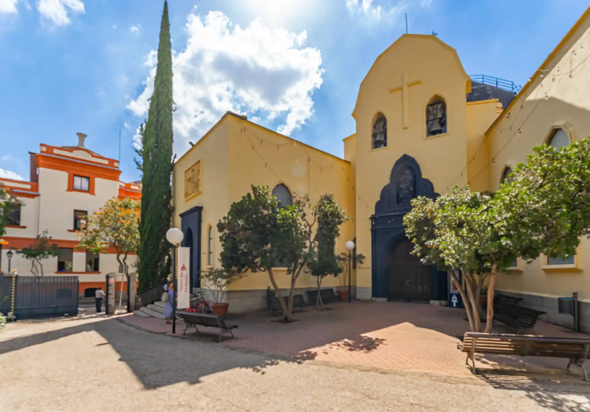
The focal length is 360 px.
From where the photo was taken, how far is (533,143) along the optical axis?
11.9 m

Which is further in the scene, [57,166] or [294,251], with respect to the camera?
[57,166]

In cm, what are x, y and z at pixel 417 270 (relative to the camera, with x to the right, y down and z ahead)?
(596, 311, 1766)

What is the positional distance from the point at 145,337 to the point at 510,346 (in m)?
9.47

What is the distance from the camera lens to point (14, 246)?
2466 cm

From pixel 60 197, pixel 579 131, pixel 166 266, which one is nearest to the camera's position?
pixel 579 131

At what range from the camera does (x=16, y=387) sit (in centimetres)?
630

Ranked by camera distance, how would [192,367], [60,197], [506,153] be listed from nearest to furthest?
[192,367], [506,153], [60,197]

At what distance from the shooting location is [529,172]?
6434mm

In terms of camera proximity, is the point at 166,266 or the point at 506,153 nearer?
the point at 506,153

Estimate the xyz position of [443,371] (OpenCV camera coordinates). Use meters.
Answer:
(2.71, 3.03, 6.64)

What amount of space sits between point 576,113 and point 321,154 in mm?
11513

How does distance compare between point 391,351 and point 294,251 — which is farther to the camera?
point 294,251

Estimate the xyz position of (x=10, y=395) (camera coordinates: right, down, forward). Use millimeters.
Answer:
(-4589, 3070, 5879)

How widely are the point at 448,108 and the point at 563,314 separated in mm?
10098

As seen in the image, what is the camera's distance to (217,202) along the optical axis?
51.0 ft

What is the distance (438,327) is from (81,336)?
35.8 feet

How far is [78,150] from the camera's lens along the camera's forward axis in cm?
2823

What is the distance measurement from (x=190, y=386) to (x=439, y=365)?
4675mm

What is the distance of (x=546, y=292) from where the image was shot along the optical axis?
37.8ft

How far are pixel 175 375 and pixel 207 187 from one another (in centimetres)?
1087

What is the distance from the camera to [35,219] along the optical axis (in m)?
25.8

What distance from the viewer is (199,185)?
17.4m
